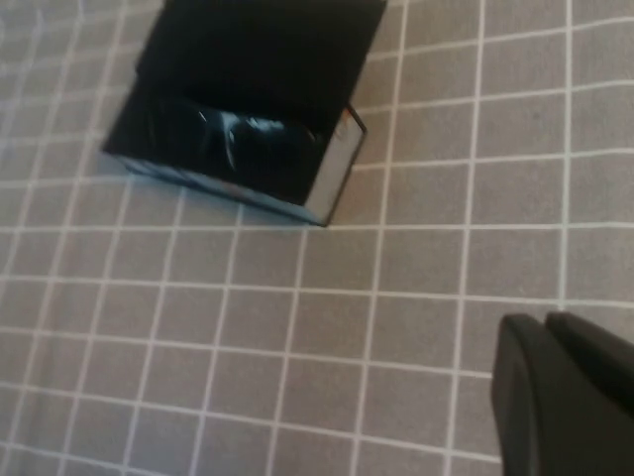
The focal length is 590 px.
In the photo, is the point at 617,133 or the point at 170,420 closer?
the point at 617,133

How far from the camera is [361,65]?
343mm

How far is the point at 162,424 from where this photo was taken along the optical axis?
1.192 feet

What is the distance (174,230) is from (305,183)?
0.115m

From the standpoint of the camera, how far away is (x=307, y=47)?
1.187 feet

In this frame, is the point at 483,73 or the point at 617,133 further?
the point at 483,73

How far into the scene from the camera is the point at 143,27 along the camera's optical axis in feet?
1.602

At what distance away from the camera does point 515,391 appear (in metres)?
0.089

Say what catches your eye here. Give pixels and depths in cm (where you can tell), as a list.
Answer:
- glasses (249, 144)
- case (334, 172): 34.9 cm

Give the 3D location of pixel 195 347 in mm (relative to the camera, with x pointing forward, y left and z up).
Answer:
(370, 70, -64)

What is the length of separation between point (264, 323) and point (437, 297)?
0.339 feet

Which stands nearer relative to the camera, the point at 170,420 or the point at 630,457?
the point at 630,457

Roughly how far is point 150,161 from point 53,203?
0.114 meters

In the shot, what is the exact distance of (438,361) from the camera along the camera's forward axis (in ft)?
1.020

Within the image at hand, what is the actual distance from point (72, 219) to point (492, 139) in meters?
0.302

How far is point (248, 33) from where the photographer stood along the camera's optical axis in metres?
0.385

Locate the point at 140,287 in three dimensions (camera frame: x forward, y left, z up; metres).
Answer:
(0.400, 0.113, -0.028)

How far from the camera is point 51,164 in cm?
47.8
